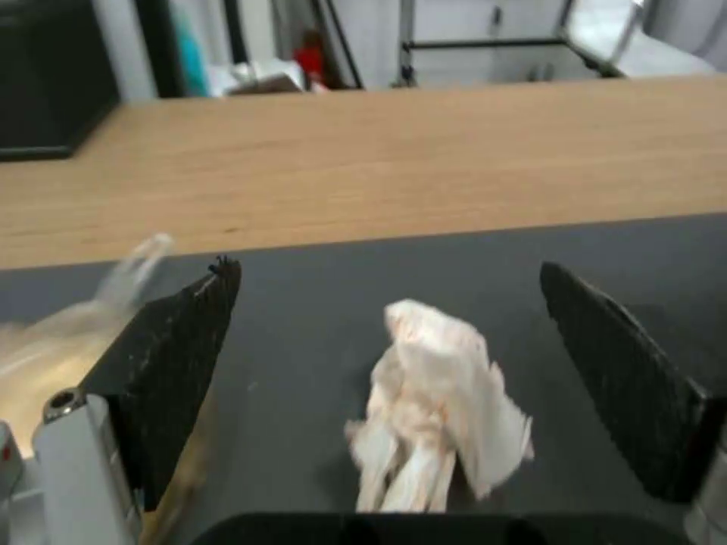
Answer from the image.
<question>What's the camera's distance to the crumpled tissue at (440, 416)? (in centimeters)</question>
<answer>14.1 centimeters from the camera.</answer>
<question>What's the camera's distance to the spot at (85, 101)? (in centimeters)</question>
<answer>35.7 centimeters from the camera.</answer>
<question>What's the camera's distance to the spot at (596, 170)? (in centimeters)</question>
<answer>34.1 centimeters from the camera.</answer>
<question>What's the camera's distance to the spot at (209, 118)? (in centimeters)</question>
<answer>39.2 centimeters from the camera.</answer>
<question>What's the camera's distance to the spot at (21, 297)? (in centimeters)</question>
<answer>21.7 centimeters from the camera.</answer>
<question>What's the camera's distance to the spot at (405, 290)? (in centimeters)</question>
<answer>22.6 centimeters from the camera.</answer>
